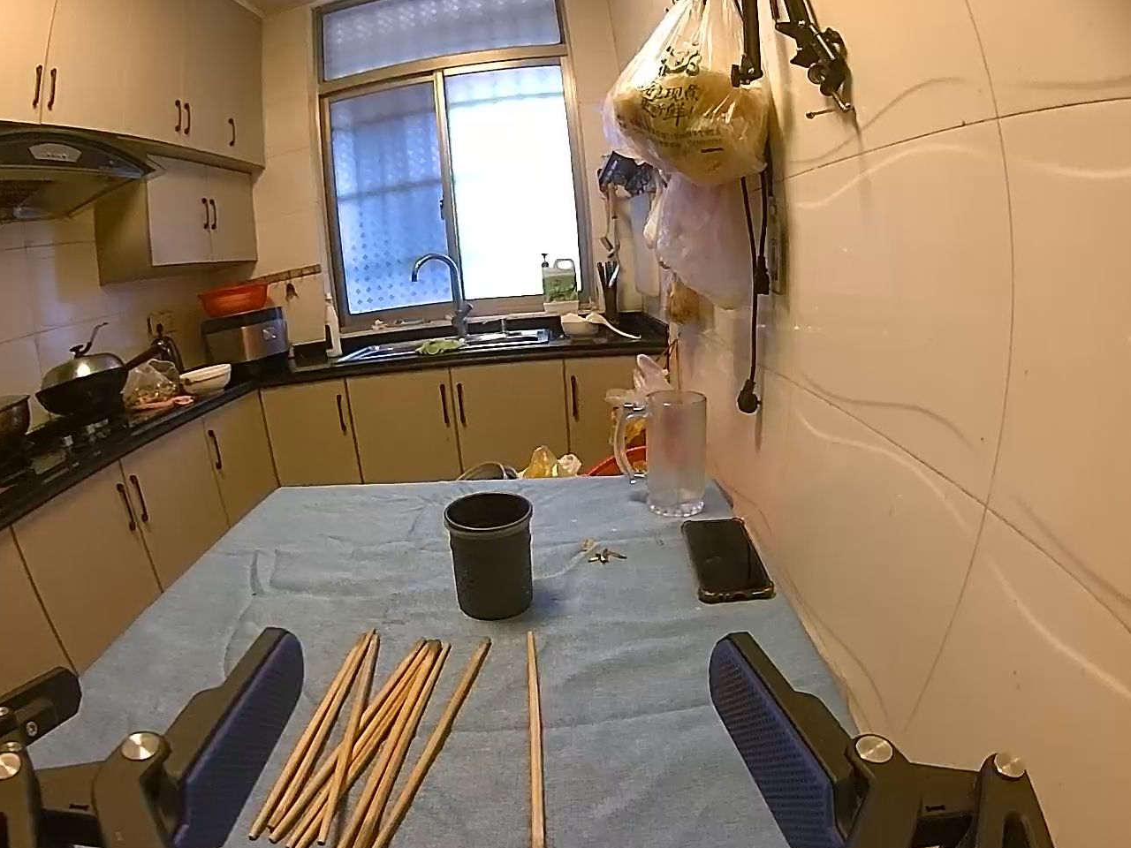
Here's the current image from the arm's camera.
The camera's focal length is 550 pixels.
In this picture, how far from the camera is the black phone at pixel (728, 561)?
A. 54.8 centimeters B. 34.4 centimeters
A.

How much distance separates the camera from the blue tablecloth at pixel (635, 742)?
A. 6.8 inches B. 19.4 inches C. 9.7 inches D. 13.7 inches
D.

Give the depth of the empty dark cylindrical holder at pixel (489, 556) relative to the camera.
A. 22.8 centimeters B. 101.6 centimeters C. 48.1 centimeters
C.

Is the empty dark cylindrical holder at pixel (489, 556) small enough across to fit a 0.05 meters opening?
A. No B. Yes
A.

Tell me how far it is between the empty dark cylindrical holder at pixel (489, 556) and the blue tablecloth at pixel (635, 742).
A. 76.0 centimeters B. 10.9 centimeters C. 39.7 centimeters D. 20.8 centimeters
D.

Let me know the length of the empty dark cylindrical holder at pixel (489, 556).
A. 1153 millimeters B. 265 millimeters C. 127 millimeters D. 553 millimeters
C.

